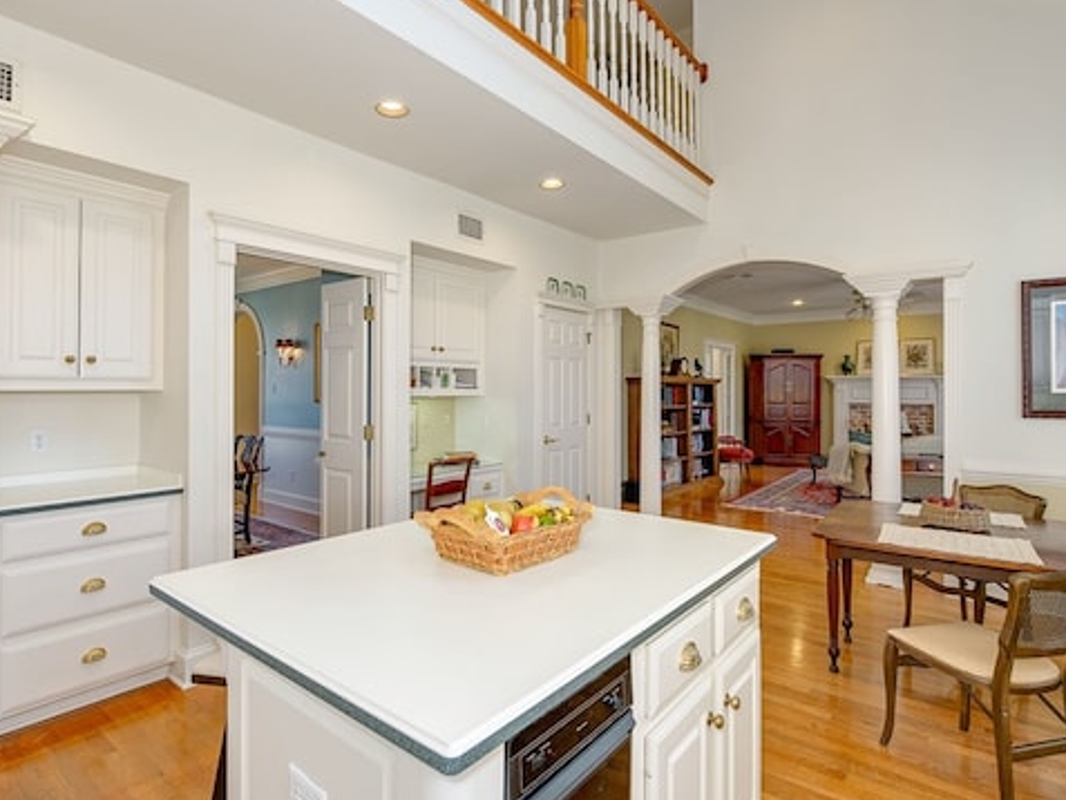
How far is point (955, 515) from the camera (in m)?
2.837
